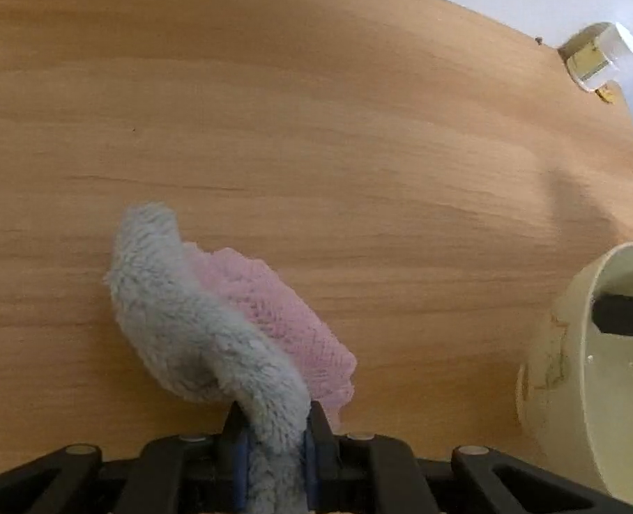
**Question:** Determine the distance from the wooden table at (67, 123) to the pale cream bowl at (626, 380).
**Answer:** 305 millimeters

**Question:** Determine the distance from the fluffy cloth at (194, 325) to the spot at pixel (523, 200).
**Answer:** 264 millimeters

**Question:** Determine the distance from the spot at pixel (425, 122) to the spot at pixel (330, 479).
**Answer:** 250 millimeters

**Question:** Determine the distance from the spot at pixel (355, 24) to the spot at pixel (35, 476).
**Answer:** 304 millimeters

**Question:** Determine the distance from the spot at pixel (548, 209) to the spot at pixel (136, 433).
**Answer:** 293 millimeters

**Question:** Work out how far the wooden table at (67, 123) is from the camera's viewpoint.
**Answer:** 197 millimeters

